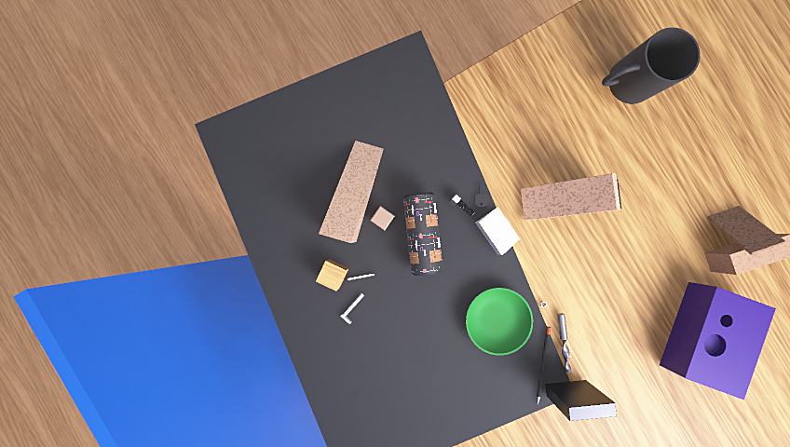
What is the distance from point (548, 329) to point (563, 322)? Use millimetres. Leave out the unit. 27
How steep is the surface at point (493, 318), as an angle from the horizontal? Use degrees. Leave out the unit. 0
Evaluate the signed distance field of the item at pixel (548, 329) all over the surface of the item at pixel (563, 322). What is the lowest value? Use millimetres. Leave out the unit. 13
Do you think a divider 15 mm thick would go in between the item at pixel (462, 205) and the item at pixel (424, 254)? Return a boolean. true
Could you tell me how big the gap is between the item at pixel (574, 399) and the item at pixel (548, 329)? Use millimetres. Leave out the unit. 5
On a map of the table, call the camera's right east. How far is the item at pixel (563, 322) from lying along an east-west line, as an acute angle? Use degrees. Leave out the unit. 84
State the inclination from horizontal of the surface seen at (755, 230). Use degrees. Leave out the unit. 45
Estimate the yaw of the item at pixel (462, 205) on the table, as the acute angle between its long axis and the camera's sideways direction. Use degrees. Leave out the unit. 41
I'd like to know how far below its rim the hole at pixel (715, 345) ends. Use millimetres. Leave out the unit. 12
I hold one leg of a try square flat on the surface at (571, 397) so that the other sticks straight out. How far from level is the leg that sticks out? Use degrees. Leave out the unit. 0
